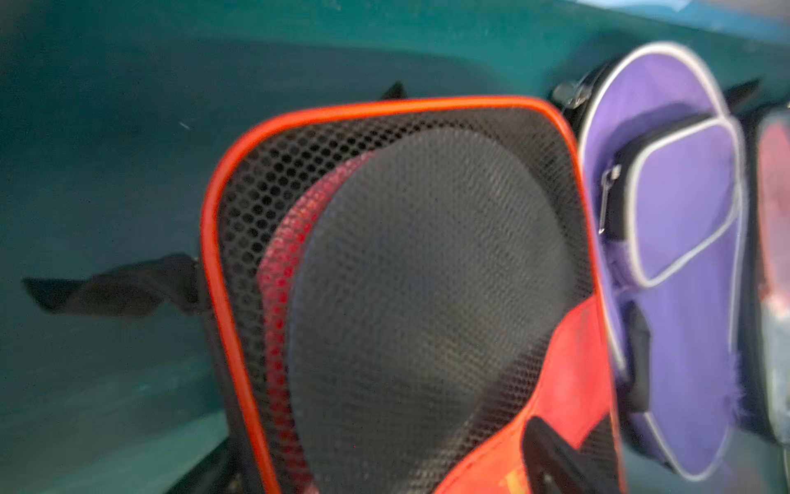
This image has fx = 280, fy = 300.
Query: Does the TCP fall short of the purple cover @ <674, 213> after 44 millimetres along its heading?
Result: yes
Query: What move in the plane normal to the approach direction makes the tool tip face the purple cover @ <674, 213> head-on in mm? Roughly is fine. Write numbers in words.
Result: one hundred eighty-two millimetres right / thirty-five millimetres up
